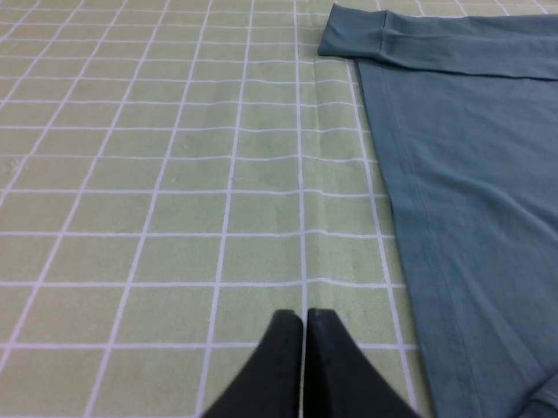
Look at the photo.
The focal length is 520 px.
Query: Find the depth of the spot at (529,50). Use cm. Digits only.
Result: 50
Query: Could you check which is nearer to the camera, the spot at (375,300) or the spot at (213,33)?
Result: spot at (375,300)
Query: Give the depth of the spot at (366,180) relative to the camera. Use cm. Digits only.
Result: 36
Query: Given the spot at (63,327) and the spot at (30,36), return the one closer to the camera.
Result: spot at (63,327)
